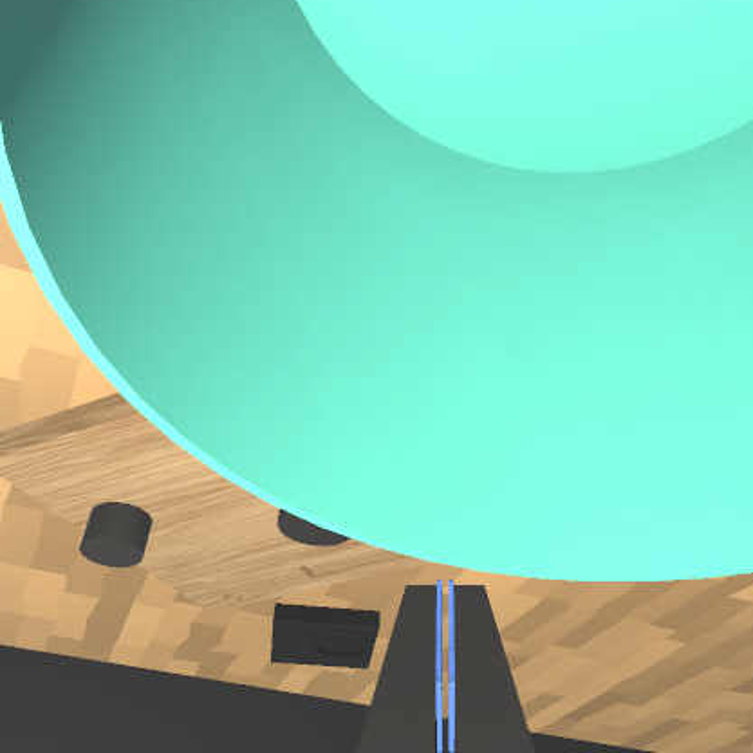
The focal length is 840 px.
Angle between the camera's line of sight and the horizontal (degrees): 40
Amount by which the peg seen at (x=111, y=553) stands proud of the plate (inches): 0.9
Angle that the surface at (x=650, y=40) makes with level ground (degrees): 0
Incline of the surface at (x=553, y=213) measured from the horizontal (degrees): 83
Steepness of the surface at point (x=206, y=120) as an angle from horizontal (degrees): 85
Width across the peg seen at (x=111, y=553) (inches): 1.3
